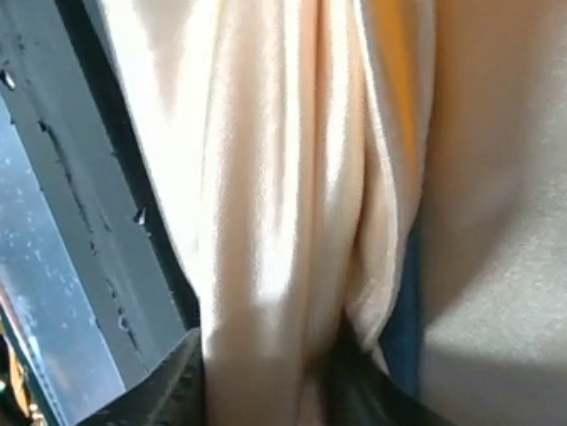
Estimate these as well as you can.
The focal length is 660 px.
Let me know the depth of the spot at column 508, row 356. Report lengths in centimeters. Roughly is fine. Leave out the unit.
11
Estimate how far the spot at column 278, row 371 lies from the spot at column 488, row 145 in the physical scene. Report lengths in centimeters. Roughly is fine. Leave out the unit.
5
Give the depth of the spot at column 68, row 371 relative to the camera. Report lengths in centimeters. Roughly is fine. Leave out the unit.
49
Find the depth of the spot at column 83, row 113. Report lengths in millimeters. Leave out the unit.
244
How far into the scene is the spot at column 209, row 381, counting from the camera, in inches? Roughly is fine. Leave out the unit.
5
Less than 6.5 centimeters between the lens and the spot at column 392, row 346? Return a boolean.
False
